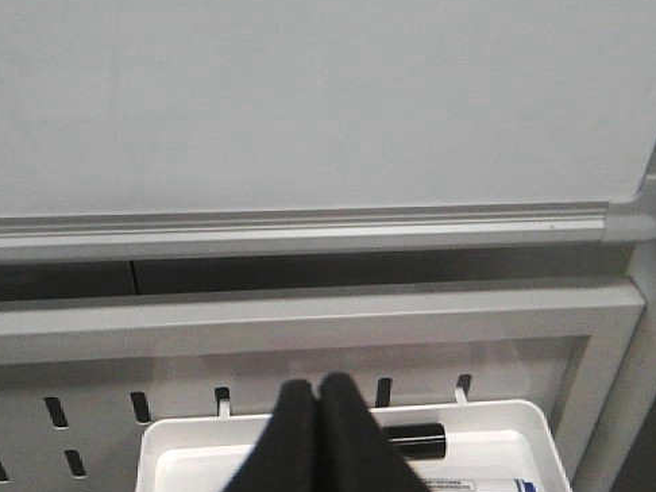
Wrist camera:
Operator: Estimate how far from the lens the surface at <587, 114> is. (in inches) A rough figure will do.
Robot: 9 in.
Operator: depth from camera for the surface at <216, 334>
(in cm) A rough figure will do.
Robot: Maybe 28 cm.
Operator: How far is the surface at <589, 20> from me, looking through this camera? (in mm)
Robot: Around 219 mm.
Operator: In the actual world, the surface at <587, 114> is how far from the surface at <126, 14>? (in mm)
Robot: It comes to 161 mm.
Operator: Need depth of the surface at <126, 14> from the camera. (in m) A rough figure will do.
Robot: About 0.20 m from the camera.
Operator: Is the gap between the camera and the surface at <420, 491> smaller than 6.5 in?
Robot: yep
